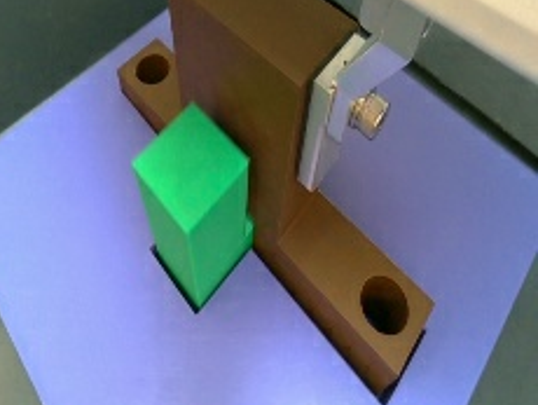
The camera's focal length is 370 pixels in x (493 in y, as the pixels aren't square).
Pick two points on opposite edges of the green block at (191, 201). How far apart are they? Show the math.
Real size ≈ 5.7 cm
Edge pixels: (142, 152), (241, 251)
Size in pixels = √((241 − 142)² + (251 − 152)²) = 140 px
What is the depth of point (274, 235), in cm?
15.6
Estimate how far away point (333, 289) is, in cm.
14.9
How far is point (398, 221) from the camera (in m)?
0.180
